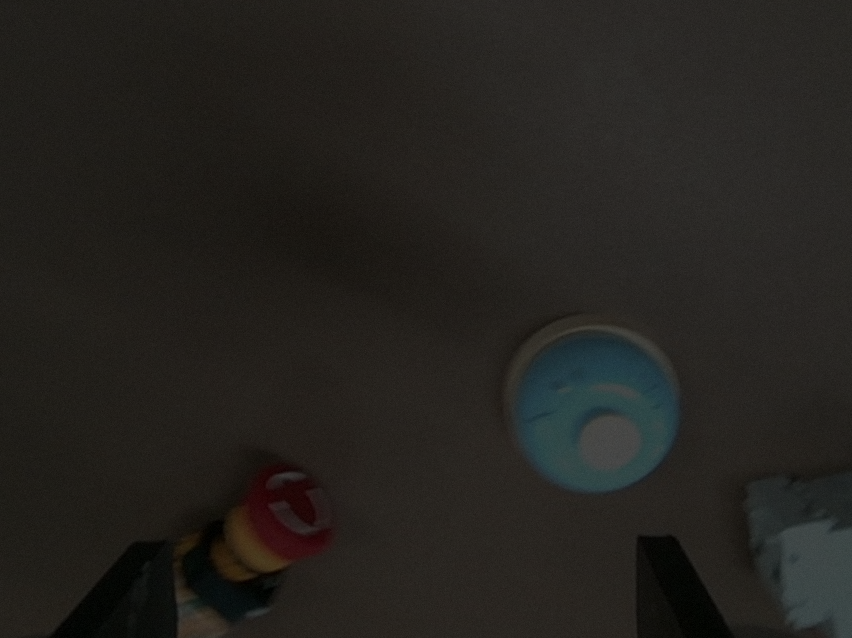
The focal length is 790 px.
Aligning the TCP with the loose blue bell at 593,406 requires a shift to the right.
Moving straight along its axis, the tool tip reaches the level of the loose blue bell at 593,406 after 9.9 centimeters.
